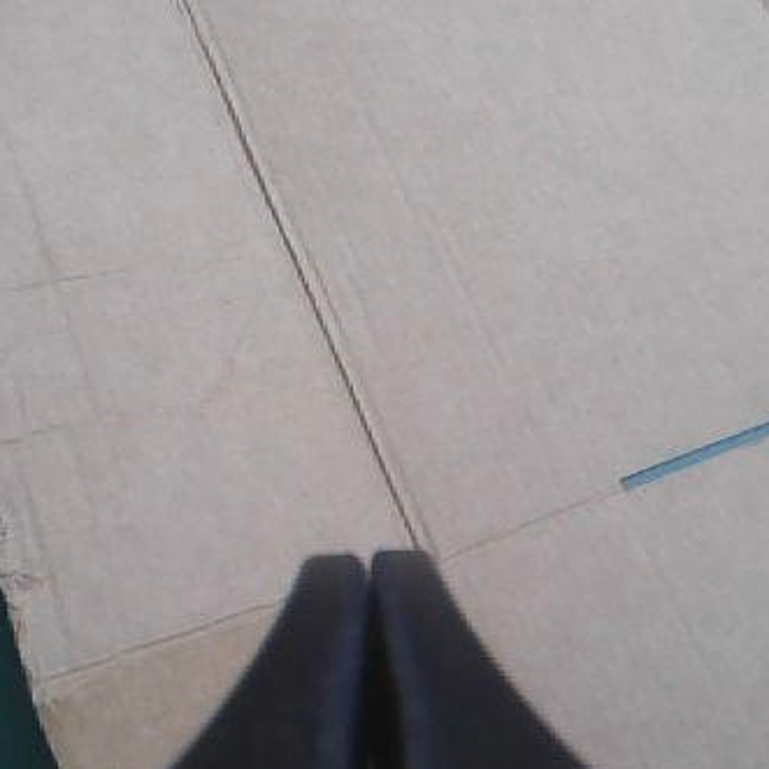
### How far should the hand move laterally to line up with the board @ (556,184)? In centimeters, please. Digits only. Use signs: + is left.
-5.9

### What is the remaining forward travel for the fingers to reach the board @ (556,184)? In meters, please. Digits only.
0.230

